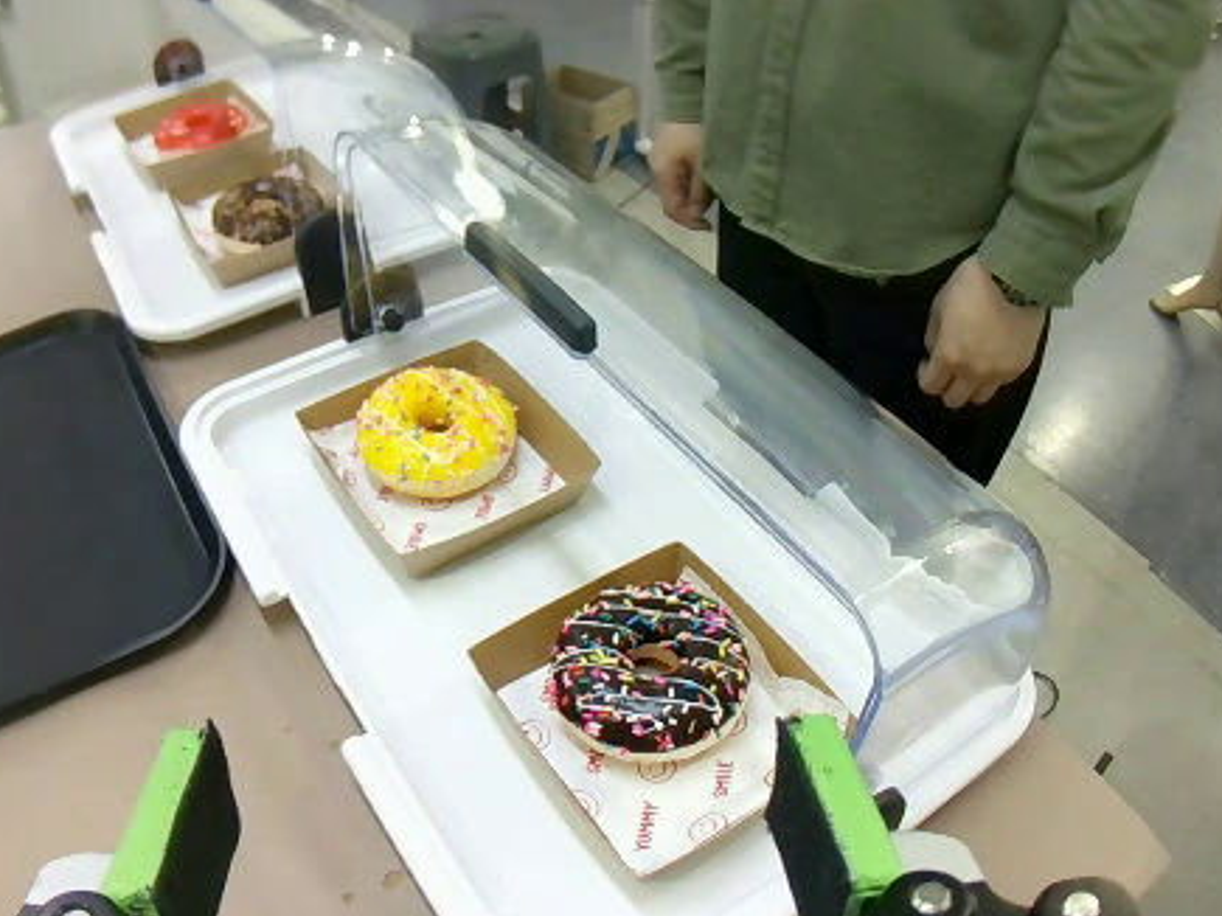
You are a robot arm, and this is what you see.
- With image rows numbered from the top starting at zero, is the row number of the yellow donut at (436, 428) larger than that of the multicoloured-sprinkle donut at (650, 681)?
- no
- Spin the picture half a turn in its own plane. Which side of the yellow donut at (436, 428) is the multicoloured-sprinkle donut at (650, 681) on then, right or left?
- left
